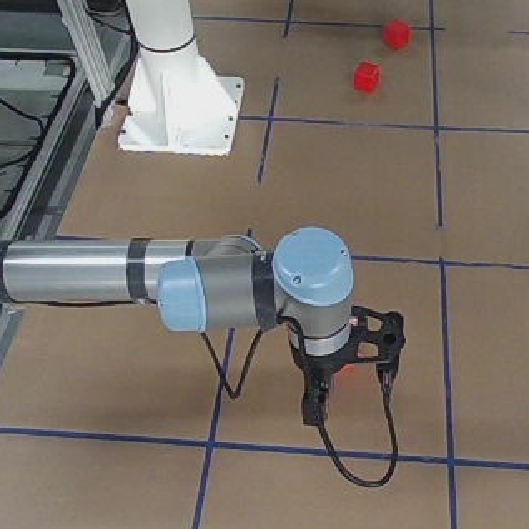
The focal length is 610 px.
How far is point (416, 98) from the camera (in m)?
1.529
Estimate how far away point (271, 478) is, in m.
0.990
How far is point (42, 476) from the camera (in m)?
0.996
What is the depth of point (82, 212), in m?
1.313
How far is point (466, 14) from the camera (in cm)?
174.1
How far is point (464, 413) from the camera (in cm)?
105.7
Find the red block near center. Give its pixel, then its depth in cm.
(366, 75), 151.8 cm
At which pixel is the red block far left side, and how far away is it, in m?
(396, 32), 1.620 m
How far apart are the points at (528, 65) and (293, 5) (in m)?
0.681
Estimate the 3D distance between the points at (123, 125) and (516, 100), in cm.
95.9
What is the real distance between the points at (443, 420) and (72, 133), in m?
2.203
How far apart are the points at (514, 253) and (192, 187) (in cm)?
70.4
